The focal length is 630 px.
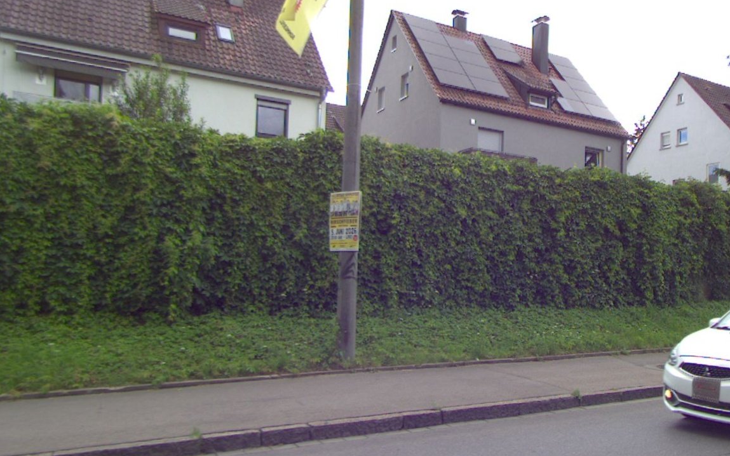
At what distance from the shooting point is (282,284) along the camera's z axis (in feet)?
35.7

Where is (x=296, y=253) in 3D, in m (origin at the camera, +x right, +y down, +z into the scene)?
(-1.16, 0.44, 11.16)

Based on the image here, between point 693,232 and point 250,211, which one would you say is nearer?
point 250,211

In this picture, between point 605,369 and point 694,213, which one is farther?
point 694,213

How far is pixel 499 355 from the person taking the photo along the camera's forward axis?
32.9 ft

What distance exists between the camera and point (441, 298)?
38.8 feet

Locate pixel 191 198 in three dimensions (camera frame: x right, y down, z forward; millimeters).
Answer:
(-2679, -429, 10363)

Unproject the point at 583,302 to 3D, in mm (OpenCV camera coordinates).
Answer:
(4752, 1552, 13063)

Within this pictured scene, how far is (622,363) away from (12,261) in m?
9.01

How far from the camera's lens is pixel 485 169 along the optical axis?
12.8 metres

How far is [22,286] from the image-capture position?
374 inches

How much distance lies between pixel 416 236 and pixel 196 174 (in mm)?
3954

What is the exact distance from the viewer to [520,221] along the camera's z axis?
12815mm

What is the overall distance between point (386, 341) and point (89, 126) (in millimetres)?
5443

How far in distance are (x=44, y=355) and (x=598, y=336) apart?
8759mm

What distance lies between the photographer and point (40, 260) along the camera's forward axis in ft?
31.4

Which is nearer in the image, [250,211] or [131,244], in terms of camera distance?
[131,244]

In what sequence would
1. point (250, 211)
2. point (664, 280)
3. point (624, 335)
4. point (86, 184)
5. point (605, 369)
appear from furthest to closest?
point (664, 280) → point (624, 335) → point (250, 211) → point (86, 184) → point (605, 369)

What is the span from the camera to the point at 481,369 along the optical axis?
8820mm

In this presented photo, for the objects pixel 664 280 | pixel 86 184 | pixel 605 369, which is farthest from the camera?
pixel 664 280

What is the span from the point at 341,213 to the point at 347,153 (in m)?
0.86

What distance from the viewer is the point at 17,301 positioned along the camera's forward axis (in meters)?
9.66

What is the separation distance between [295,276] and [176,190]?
229cm
